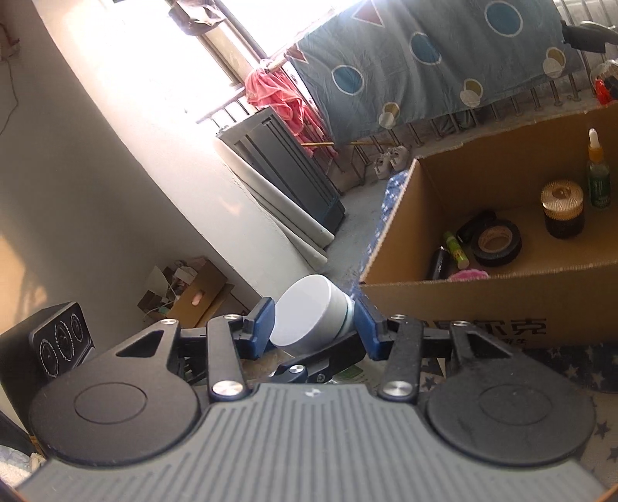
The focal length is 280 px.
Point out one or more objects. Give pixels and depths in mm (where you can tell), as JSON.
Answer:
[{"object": "gold-topped black jar", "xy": [562, 211]}, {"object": "cardboard box", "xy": [483, 301], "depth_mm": 197}, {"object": "dropper bottle", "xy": [598, 182]}, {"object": "lid", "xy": [309, 313]}, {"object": "black tape roll", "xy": [498, 241], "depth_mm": 316}, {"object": "green tube", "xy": [456, 249], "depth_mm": 347}]

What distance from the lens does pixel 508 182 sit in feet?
1.04

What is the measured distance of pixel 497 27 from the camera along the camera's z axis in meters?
1.01

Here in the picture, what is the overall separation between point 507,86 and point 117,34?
212.3 centimetres

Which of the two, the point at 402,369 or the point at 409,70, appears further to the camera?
the point at 409,70

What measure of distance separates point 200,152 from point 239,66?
1.49m

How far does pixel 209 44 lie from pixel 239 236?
1.95m

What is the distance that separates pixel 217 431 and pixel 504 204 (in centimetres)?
42.2

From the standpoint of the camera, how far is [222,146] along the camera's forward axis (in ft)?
3.84

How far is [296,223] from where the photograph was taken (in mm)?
1326

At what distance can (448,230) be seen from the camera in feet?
1.30

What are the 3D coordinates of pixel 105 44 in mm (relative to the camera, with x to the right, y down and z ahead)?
(-926, -866, 823)

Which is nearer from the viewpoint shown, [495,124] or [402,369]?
[402,369]

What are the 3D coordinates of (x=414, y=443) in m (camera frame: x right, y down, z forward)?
(0.018, 0.037, 0.039)

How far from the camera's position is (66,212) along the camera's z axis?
1.07 m

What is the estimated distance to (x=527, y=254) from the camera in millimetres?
280

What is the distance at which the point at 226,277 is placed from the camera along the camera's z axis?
1.16 m

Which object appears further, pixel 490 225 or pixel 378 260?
pixel 490 225
